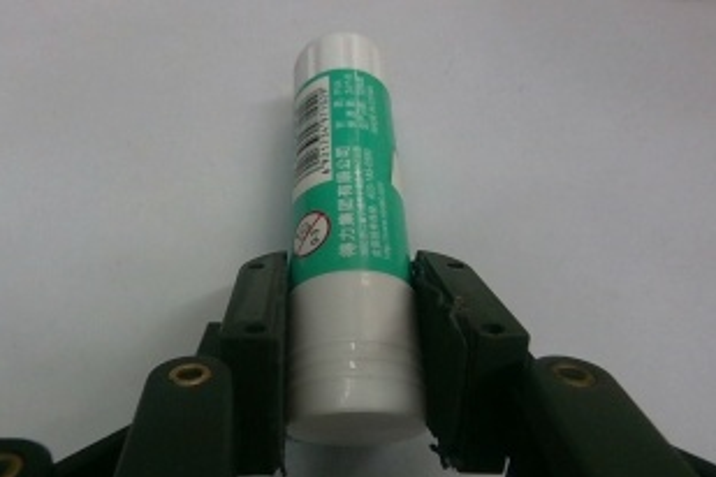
* **the glue stick aperture needed:** 1.9 centimeters
* **the glue stick distance to camera:** 7.4 centimeters
